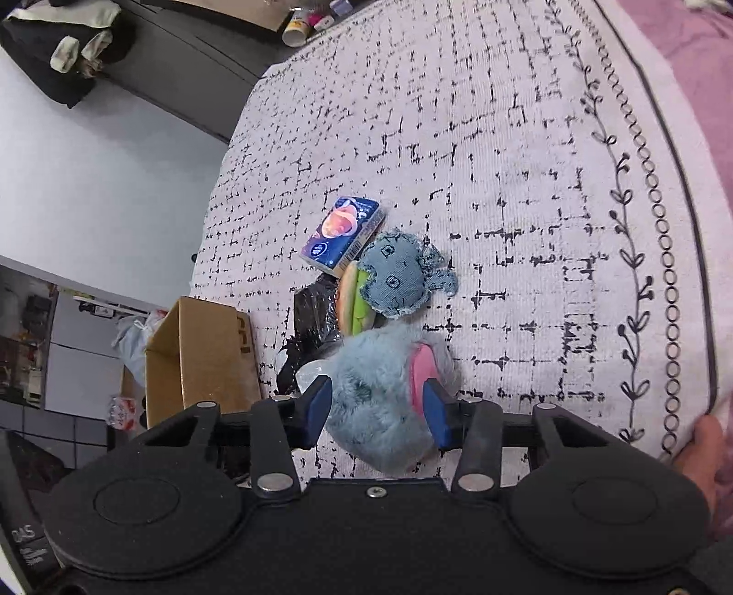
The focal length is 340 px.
As for the point at column 607, row 191 and the dark wardrobe at column 183, row 51, the farther away is the dark wardrobe at column 183, row 51.
The dark wardrobe at column 183, row 51 and the denim octopus at column 403, row 279 sit about 1407 mm from each other.
From the lens, the denim octopus at column 403, row 279 is about 231 mm away.
